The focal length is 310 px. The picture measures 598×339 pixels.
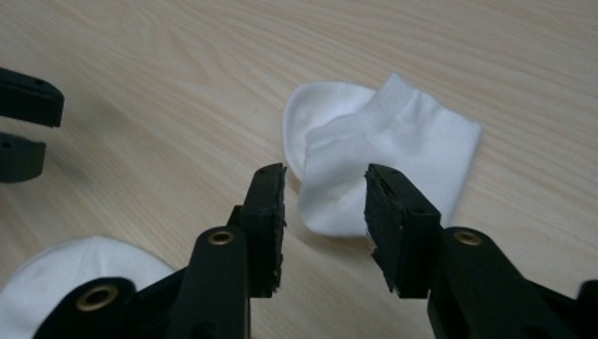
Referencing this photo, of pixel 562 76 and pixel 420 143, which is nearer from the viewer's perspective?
pixel 420 143

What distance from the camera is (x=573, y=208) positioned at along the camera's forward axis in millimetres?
152

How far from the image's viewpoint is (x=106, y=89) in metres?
0.213

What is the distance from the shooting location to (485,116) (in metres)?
0.181

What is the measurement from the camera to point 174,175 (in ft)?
0.576

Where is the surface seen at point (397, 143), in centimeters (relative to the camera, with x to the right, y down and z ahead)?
(5.0, -1.3, 15.5)

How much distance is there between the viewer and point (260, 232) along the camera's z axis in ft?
0.246

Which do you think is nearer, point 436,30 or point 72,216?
point 72,216

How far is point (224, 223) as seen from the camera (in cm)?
16.0

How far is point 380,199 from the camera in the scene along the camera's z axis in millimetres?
84

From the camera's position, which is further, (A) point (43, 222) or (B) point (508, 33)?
(B) point (508, 33)

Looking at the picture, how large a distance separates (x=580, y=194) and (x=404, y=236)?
0.480ft

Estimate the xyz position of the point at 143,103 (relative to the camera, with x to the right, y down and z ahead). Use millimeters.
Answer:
(-104, -44, 204)

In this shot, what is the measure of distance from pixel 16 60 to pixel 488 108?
339 mm

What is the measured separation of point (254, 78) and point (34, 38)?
7.57 inches

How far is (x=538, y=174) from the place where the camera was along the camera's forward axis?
16.1 cm

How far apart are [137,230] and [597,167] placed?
24.5 centimetres
